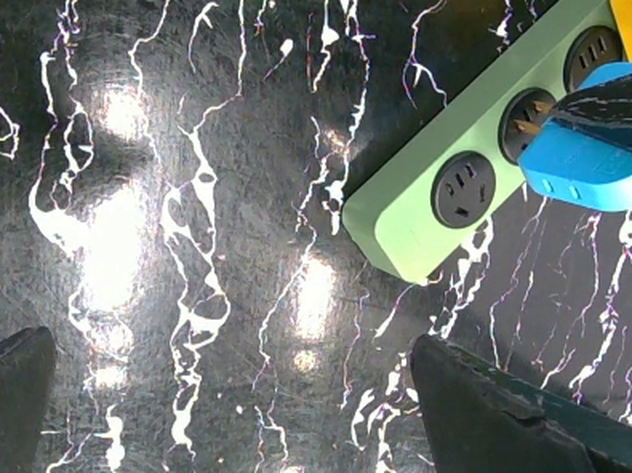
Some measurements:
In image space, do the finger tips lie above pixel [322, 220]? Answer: no
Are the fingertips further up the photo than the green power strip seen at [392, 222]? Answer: no
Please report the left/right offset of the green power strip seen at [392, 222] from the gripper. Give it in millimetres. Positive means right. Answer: 69
